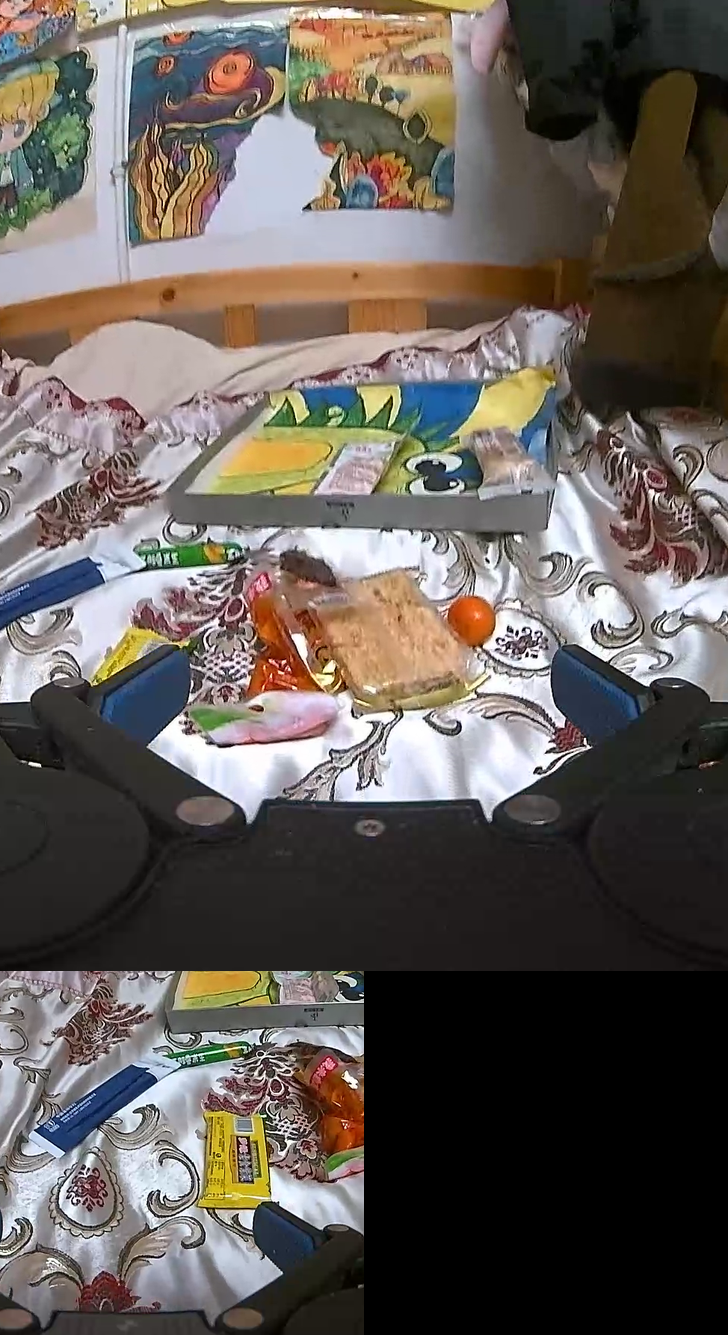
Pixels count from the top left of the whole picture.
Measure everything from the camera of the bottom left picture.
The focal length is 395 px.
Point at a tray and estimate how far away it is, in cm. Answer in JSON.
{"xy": [299, 1017], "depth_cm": 42.6}
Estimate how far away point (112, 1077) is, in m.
0.403
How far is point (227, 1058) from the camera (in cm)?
42.1
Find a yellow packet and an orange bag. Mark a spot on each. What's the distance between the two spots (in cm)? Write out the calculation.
Yellow packet: pixel (235, 1160), depth ≈ 30.5 cm
Orange bag: pixel (340, 1093), depth ≈ 30.3 cm
Offset across the image ≈ 11.0 cm
Depth offset = 30.5 − 30.3 = 0.2 cm
Total distance = √(offset across the image² + depth offset²) = √(11.0² + 0.2²) = 11.0 cm
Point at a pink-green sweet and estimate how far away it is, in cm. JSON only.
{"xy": [361, 1155], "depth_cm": 26.2}
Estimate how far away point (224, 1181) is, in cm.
28.9
